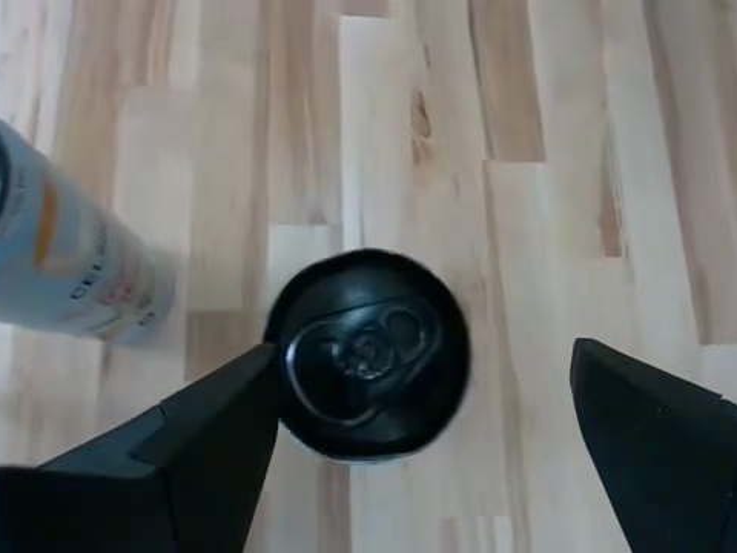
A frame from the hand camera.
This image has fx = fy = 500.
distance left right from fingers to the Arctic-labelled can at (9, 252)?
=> 110 millimeters to the left.
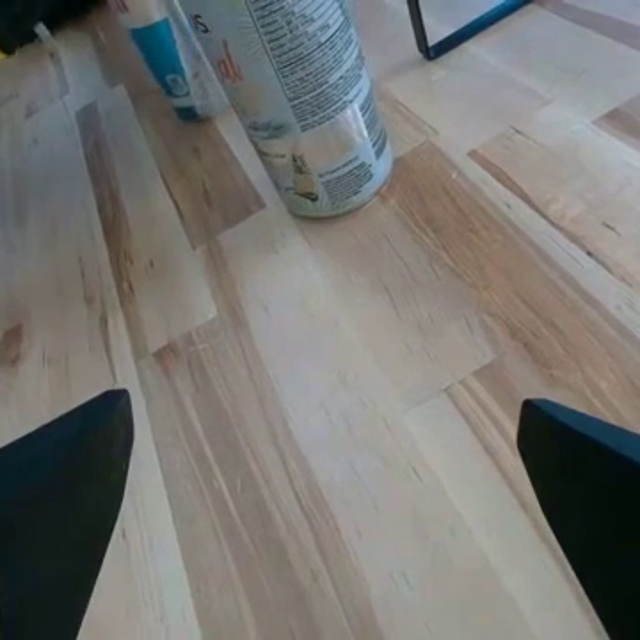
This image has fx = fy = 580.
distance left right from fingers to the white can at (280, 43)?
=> 12 millimeters to the left.
